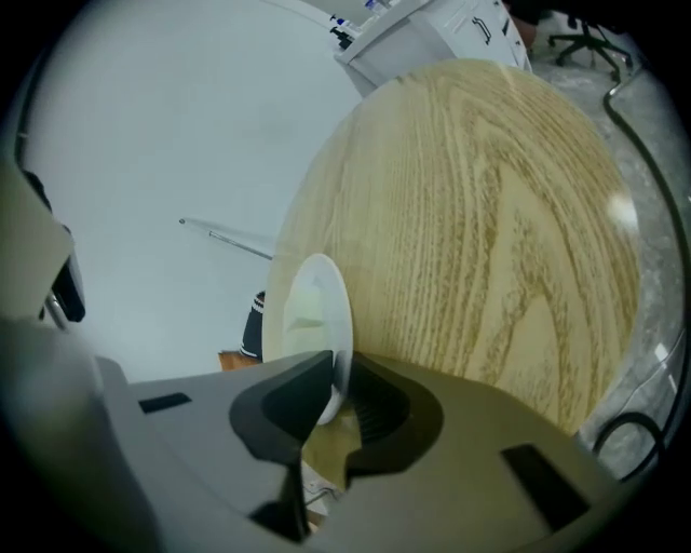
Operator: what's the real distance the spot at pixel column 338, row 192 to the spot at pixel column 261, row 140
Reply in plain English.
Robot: 0.678 metres or so.
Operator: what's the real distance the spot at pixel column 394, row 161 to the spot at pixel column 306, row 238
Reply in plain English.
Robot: 0.184 metres or so.
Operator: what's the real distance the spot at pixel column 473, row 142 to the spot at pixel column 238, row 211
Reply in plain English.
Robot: 0.871 metres or so.
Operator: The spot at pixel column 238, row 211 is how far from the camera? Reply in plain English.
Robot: I'd estimate 0.671 metres.
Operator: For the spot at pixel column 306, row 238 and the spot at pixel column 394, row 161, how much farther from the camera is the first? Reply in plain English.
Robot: Around 0.141 metres, I think.
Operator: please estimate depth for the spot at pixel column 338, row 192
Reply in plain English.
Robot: 0.203 metres from the camera.
